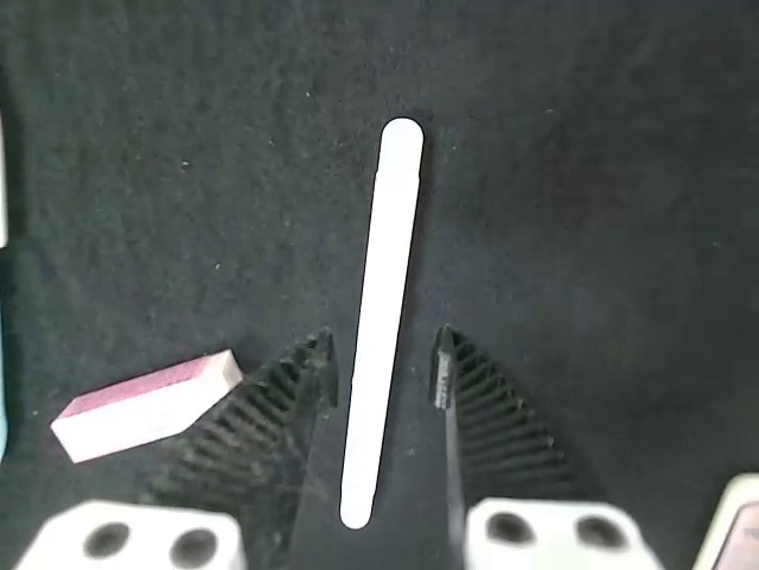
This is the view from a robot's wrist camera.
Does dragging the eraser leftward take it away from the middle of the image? yes
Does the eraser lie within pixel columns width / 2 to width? no
